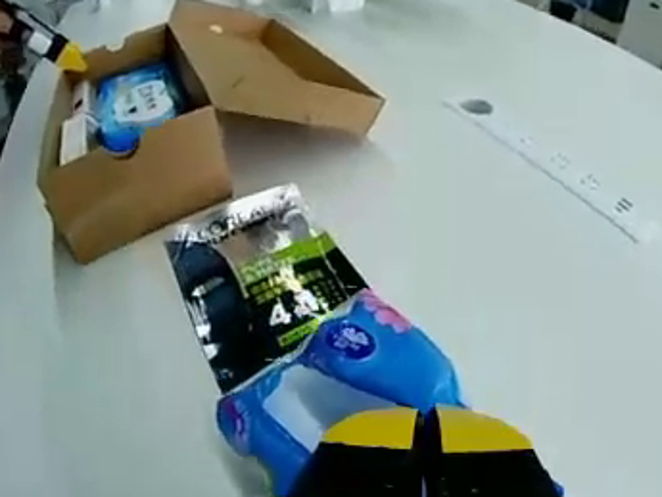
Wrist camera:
Give me the range from the camera to the dark packet @ column 263, row 290. (Unit: inches)
Answer: approx. 10.9 inches
Distance, the blue soft pack @ column 344, row 382 to the power strip @ column 555, row 171? (Unit: inches)
Answer: approx. 13.5 inches
Report the depth value at the power strip @ column 555, row 171. (Unit: inches)
Answer: approx. 14.2 inches
Quick one: depth of the blue soft pack @ column 344, row 382? (Unit: inches)
Answer: approx. 5.1 inches
camera to pixel column 607, row 459 distance pls
(Unit: inches)
Answer: approx. 7.1 inches
